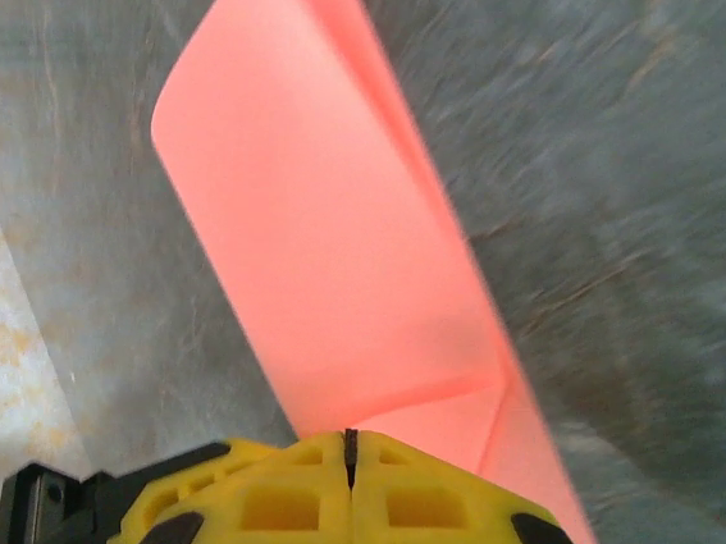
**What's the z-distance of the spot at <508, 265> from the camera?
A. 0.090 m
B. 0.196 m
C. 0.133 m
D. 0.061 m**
A.

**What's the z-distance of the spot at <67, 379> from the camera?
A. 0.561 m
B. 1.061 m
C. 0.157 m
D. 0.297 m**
A.

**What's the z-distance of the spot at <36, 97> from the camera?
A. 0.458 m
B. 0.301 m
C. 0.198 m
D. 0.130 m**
B.

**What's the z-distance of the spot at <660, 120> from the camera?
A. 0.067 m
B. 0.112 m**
A.

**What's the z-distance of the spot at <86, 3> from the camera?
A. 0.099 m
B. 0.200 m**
B.

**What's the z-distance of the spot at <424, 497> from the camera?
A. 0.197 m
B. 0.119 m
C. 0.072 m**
C.

